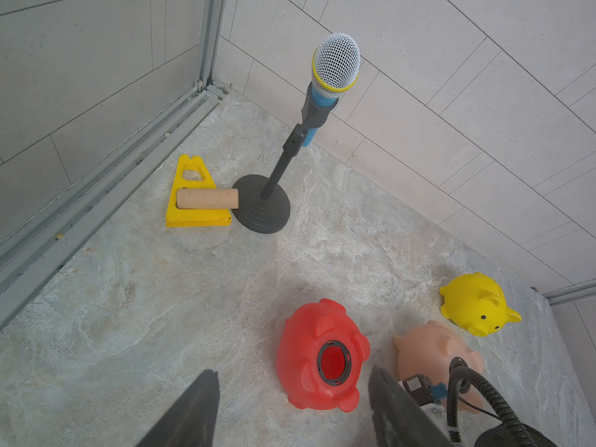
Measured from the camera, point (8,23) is 216 mm away.
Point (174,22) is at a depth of 423 mm.
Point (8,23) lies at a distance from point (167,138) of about 233 mm.
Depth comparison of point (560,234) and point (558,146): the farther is point (560,234).
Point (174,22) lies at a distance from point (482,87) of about 567 mm.
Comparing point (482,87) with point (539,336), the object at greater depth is point (539,336).
